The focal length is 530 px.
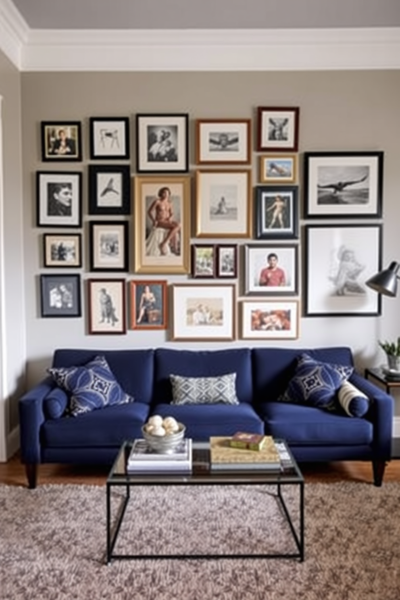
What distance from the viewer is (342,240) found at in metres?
4.14

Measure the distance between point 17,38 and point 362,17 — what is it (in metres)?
2.53

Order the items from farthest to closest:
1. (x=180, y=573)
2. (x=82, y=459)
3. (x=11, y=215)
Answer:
(x=11, y=215) > (x=82, y=459) > (x=180, y=573)

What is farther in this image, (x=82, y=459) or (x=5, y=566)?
(x=82, y=459)

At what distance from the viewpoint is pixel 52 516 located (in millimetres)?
2904

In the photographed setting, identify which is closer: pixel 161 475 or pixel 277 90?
pixel 161 475

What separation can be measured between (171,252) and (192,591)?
250 cm

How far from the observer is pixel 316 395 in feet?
11.6

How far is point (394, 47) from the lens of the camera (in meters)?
4.03

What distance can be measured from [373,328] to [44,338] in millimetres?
2618

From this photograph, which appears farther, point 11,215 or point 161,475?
point 11,215

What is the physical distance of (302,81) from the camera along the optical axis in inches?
161

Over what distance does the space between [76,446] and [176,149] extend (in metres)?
2.31

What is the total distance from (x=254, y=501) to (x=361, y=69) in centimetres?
326

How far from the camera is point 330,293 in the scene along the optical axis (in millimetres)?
4168

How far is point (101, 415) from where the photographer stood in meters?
3.38

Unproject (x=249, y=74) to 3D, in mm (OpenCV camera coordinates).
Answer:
(385, -1743, 4070)

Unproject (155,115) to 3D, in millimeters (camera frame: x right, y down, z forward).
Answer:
(-348, -1431, 4078)

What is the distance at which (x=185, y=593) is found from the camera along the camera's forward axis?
222 centimetres

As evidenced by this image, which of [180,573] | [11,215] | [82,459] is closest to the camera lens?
[180,573]

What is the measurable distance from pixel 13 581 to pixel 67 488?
977 millimetres

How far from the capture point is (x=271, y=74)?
4074mm

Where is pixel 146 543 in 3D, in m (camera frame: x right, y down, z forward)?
(-0.26, 1.21, 2.61)
